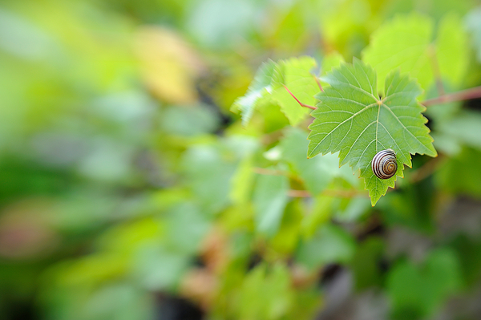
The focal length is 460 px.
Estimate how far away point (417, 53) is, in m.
0.43
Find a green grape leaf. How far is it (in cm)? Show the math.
Position in the image: (369, 122)
Opposite edges: (325, 88), (434, 155)
Apparent size = √((434 - 325)² + (155 - 88)²) = 128 px
True size ≈ 7.9 cm
Depth = focal length · true size / apparent size = 460 · 7.9 / 128 = 28.4 cm
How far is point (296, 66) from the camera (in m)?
0.33
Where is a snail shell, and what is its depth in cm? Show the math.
Position in the image: (385, 164)
Opposite edges: (381, 178), (389, 149)
Apparent size = √((389 - 381)² + (178 - 149)²) = 30 px
True size ≈ 1.7 cm
Depth = focal length · true size / apparent size = 460 · 1.7 / 30 = 26.1 cm
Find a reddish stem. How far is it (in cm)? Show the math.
Position in the image: (298, 101)
Opposite edges: (283, 85), (315, 109)
Apparent size = √((315 - 283)² + (109 - 85)²) = 40 px
True size ≈ 2.7 cm
Depth = focal length · true size / apparent size = 460 · 2.7 / 40 = 31.1 cm
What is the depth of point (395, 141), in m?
0.28
